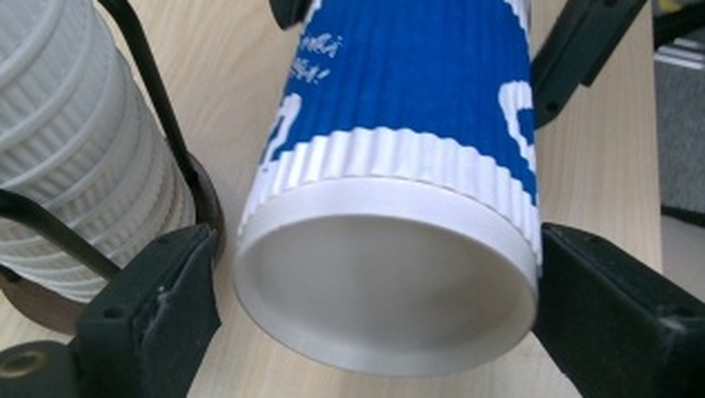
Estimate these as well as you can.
[INFO] point column 345, row 76 to the cup @ column 401, row 181 dist (cm): 2.5
[INFO] sensor-to-point column 192, row 10 distance (cm): 31.0
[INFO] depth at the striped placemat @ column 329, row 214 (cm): not in this picture
